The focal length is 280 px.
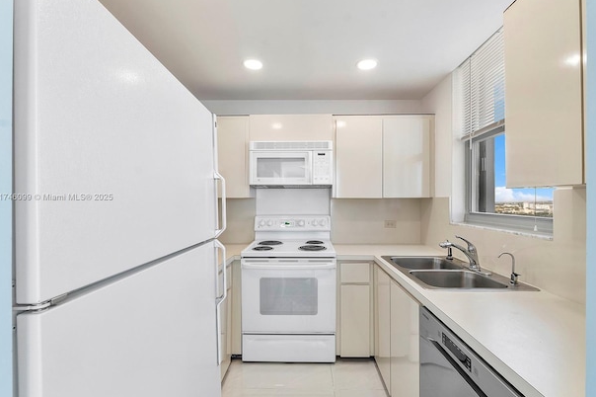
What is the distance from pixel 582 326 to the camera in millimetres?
983

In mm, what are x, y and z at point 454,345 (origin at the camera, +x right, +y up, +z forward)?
(585, -547, 1030)

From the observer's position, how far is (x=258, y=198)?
293 cm

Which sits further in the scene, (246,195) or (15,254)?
(246,195)

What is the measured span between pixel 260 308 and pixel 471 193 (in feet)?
6.40

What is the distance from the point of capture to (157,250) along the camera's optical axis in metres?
0.80

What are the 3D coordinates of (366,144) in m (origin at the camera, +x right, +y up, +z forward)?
(0.64, 0.50, 2.57)

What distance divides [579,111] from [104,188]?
1.27 m

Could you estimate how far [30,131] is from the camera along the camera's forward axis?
0.44m

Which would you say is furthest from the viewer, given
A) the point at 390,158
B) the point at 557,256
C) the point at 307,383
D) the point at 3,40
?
the point at 390,158

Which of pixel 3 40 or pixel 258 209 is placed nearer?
pixel 3 40

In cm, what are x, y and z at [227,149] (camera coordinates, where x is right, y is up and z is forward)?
(-66, 46, 261)

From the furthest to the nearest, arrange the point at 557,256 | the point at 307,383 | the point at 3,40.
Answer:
the point at 307,383 → the point at 557,256 → the point at 3,40

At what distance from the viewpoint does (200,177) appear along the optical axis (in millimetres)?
1164

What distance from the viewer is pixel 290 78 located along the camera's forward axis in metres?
2.35

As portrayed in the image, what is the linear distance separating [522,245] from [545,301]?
363 mm

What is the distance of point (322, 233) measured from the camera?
285 centimetres

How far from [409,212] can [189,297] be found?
241 centimetres

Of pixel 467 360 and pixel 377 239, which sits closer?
pixel 467 360

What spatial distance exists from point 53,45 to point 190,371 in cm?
105

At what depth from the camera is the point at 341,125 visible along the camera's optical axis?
259 cm

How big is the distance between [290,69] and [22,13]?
6.35ft

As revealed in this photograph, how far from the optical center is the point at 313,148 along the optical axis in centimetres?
251
